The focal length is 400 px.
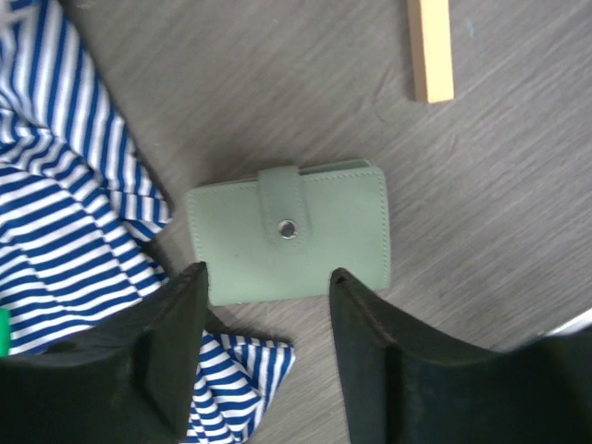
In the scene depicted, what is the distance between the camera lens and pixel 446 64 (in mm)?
187

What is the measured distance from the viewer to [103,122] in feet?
0.686

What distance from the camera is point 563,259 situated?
0.242 metres

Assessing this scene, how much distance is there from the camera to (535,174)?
0.226 metres

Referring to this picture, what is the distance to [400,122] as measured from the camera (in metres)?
0.218

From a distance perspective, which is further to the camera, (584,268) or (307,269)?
(584,268)

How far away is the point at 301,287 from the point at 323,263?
0.068 feet

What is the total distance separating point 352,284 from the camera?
12.0 cm

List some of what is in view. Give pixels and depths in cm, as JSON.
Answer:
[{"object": "card holder", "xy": [290, 232], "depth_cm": 20.6}, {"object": "wooden strip", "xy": [429, 47], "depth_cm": 18.5}]

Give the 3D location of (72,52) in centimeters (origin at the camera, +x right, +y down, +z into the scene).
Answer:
(-11.3, -8.6, 19.6)

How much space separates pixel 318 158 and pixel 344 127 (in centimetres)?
2.2

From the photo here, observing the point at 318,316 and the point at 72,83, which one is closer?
the point at 72,83

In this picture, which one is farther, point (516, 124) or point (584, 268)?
point (584, 268)

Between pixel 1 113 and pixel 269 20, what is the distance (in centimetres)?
15.1

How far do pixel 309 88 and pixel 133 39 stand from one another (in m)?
0.097

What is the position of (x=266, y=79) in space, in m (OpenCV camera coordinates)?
(-0.016, -0.076, 0.213)

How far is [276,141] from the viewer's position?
0.732 feet

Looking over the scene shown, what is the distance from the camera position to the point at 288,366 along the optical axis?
25.7 centimetres
